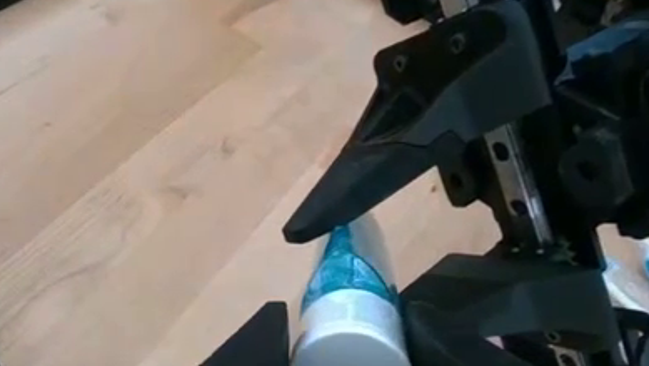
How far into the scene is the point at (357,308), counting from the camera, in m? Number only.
0.099

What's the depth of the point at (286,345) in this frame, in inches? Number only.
3.4

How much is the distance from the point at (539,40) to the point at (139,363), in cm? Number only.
23.1

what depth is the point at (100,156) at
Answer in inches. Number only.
13.3

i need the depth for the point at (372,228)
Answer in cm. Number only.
14.7

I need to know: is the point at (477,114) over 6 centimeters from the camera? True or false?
True

